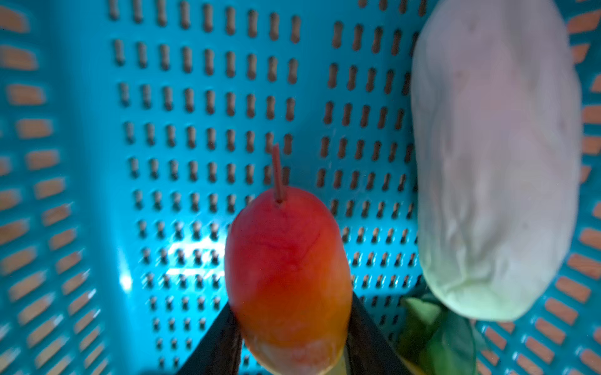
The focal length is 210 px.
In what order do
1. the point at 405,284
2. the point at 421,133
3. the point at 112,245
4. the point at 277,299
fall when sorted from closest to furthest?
the point at 277,299, the point at 421,133, the point at 112,245, the point at 405,284

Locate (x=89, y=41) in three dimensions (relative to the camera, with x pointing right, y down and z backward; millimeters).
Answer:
(-81, -52, -83)

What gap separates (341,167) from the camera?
4.30 inches

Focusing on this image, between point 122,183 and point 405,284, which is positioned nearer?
point 122,183

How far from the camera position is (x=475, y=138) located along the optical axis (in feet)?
0.230

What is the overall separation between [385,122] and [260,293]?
0.091 m

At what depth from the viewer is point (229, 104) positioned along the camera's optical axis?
0.097 meters

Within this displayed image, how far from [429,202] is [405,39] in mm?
68

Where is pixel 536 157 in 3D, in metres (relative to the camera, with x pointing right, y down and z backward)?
(0.078, -0.007, -0.067)

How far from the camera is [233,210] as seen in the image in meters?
0.113

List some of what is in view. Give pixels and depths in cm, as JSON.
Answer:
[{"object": "green leaf", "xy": [436, 331], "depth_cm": 12.2}, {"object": "white cucumber", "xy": [494, 155], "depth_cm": 6.9}, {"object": "orange-red mango", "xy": [285, 259], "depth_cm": 6.4}]

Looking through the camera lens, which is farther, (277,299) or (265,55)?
(265,55)

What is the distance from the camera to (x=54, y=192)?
8.5cm

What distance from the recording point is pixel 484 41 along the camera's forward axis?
0.220 ft

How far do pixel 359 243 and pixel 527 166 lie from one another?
77 millimetres

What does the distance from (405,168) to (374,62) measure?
53 millimetres

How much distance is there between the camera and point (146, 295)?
121 mm

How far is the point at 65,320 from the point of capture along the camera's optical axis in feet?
0.305
